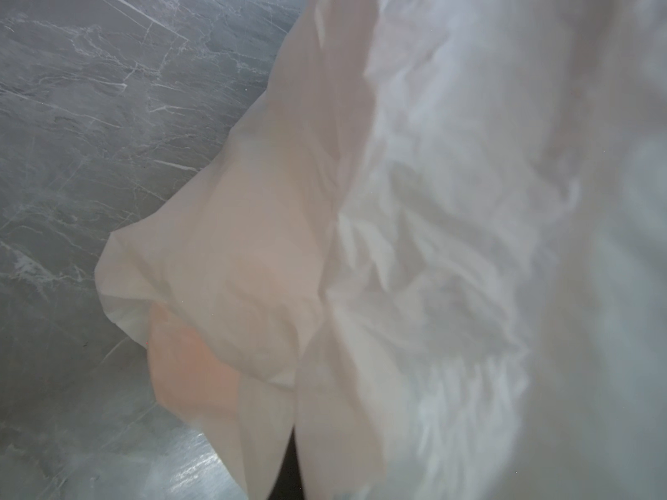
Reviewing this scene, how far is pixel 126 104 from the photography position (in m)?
0.224

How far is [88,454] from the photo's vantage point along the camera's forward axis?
18.5 cm

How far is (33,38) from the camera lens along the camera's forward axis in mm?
209

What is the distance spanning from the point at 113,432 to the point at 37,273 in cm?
11.9

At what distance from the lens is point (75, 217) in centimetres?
20.1

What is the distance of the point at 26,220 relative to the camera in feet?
0.628

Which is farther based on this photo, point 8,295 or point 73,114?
point 73,114

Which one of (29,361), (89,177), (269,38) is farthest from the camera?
(269,38)

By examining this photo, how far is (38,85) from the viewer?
0.675 feet

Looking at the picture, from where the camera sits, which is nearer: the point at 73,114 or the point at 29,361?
the point at 29,361

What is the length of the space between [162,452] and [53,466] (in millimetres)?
65

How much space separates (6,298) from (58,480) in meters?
0.120

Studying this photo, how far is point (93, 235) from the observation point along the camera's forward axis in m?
0.203

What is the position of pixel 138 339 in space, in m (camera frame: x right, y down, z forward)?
(-0.142, 0.061, 0.198)

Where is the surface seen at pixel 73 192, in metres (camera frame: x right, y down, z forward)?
(-0.199, -0.041, 0.203)

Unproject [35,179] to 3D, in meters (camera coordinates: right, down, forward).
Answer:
(-0.223, -0.049, 0.197)

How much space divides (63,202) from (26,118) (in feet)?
0.223

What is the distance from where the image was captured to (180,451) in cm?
20.2

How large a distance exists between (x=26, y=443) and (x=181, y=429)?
94 mm

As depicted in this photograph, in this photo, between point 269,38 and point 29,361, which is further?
point 269,38

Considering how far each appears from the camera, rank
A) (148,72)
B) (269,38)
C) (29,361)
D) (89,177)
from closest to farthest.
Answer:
(29,361) < (89,177) < (148,72) < (269,38)

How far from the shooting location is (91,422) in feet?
0.616

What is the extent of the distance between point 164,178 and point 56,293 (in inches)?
4.28
